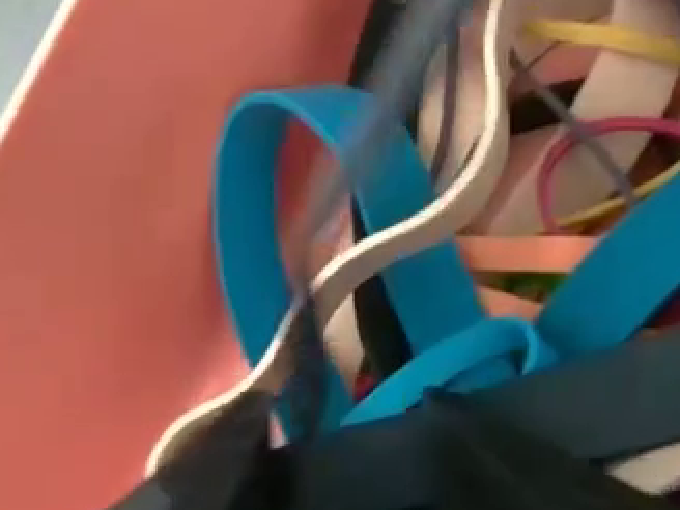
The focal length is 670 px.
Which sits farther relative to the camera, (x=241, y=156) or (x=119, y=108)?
(x=241, y=156)

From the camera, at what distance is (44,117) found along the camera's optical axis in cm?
11.2

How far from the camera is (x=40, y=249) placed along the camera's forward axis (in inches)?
4.78

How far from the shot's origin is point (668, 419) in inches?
3.26

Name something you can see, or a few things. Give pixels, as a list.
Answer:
- blue band (247, 222)
- tan band (442, 222)

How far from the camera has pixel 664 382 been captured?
8.4cm

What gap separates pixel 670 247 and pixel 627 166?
0.023 metres

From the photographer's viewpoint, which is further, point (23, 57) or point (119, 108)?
point (23, 57)

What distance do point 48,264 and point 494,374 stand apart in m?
0.083

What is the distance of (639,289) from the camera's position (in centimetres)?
10.6

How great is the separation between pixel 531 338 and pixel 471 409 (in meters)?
0.016

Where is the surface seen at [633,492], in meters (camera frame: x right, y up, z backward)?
(0.030, -0.024, -0.070)

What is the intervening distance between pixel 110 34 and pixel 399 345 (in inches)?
2.96

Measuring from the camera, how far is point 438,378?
0.346ft

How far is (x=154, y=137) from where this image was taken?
5.04 inches

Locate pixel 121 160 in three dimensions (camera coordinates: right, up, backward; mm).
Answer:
(-42, 18, -125)

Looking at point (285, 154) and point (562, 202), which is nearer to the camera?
point (562, 202)

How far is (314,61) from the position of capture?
0.475ft
